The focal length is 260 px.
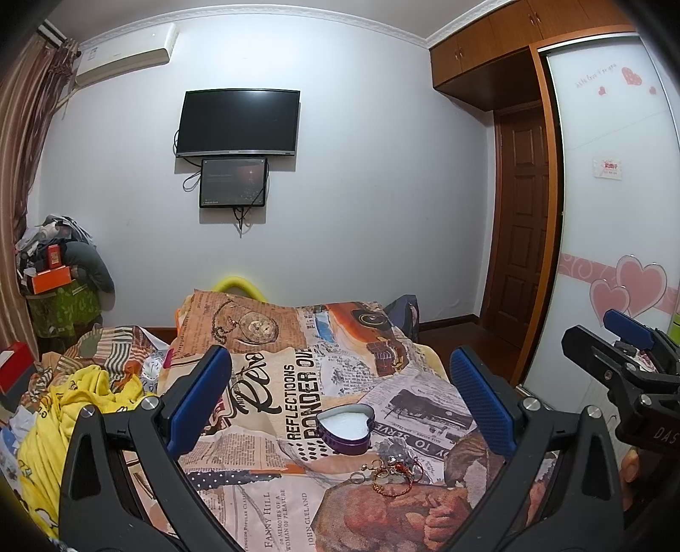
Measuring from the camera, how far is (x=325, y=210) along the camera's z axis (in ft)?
5.295

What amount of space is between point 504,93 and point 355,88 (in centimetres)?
118.1

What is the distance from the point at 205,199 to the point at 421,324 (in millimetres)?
1847

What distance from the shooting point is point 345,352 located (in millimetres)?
763

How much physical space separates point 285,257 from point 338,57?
1.458 metres

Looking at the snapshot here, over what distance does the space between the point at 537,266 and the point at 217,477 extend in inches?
84.50

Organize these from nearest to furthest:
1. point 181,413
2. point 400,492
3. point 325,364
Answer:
point 181,413 → point 400,492 → point 325,364

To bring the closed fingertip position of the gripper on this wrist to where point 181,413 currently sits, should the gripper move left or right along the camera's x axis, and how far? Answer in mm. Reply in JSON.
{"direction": "left", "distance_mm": 50}

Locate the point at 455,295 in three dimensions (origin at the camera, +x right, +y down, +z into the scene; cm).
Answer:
(101.3, 19.2, 214.9)

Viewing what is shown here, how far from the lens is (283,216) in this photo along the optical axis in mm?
1538

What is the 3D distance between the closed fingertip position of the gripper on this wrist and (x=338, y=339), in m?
0.746

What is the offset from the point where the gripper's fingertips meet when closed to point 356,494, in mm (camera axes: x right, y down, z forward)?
(21, 259, 126)

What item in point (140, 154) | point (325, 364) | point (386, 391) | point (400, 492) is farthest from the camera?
point (140, 154)

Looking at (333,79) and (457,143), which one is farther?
(457,143)

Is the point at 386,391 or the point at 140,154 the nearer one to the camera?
the point at 386,391

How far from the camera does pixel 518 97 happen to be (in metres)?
1.339

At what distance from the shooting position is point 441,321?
2.160 m

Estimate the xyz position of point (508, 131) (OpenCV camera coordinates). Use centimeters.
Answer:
(144.6, -122.8, 165.9)

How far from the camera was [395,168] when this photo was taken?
1.690 m

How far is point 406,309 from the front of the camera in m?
1.674

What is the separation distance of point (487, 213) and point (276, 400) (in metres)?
2.296

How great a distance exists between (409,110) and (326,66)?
0.687 m

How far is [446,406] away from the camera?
43.5cm

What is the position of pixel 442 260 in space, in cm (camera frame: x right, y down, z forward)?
(81.6, -10.5, 200.1)

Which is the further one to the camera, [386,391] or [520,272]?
[520,272]

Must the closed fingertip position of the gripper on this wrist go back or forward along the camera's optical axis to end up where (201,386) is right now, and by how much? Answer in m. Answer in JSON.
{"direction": "back", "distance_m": 0.052}

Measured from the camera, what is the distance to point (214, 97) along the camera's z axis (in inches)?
45.37
